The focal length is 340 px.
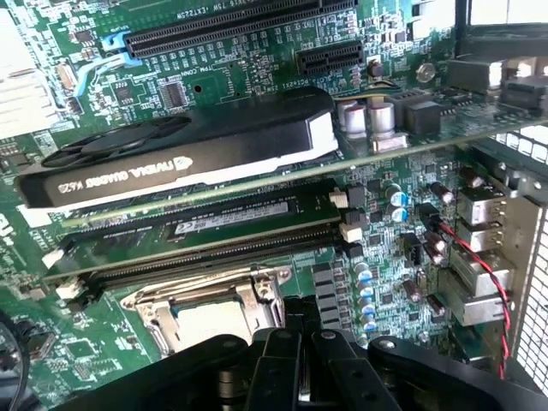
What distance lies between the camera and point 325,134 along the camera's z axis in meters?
0.088

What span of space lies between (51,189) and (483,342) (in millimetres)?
244

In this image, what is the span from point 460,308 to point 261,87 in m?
0.156

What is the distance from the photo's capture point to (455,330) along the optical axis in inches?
8.76

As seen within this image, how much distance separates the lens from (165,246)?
0.149 m

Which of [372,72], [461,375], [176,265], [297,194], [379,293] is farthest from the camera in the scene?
[379,293]

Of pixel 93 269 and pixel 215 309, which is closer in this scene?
pixel 93 269

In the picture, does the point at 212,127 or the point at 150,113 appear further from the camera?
the point at 150,113

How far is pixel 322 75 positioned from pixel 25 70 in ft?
0.394

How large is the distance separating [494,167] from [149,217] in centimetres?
17.6

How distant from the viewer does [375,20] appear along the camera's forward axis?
0.447ft

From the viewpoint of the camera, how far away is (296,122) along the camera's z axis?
0.278 ft

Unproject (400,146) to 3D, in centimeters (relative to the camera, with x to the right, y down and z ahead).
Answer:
(3.3, -1.6, 8.7)

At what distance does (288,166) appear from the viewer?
9.1cm

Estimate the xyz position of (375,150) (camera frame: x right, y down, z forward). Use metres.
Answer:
(0.027, -0.016, 0.088)

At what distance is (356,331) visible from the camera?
22.2 centimetres

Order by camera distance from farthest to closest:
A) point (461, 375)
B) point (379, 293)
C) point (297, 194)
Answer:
1. point (379, 293)
2. point (297, 194)
3. point (461, 375)

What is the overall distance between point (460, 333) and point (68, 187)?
23.8cm

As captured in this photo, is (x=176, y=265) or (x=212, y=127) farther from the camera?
(x=176, y=265)

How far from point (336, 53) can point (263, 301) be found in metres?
0.138

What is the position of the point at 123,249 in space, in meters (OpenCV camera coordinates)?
(-0.069, 0.019, 0.155)

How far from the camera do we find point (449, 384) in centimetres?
8.2

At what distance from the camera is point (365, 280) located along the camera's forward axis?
189 millimetres
